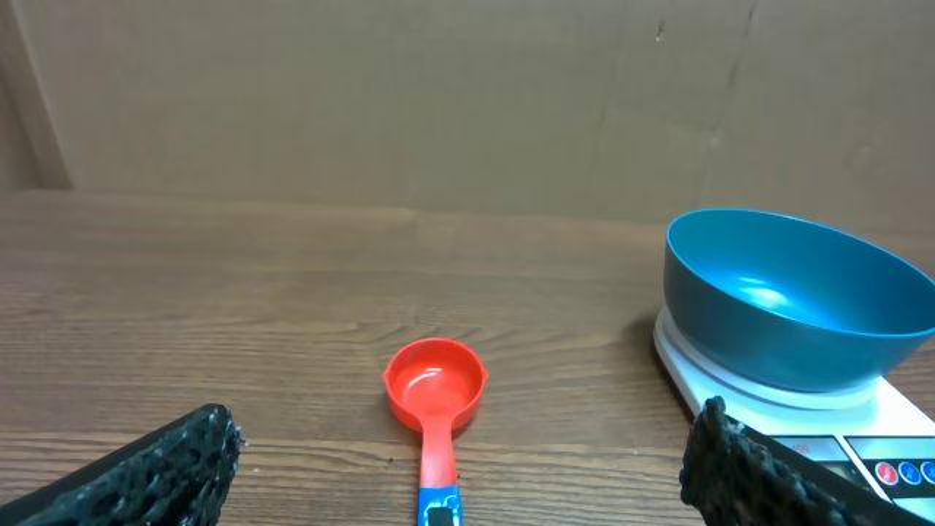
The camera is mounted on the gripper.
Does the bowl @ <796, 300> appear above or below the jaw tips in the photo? above
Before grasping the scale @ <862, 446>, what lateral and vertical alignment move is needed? right: 24.2 centimetres / down: 15.6 centimetres
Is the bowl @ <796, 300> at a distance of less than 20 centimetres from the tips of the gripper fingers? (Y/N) N
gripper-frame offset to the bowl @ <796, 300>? right: 26.7 centimetres / down: 12.3 centimetres / forward: 26.2 centimetres
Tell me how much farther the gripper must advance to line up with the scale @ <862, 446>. approx. 14.0 centimetres
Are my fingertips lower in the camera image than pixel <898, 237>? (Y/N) Y
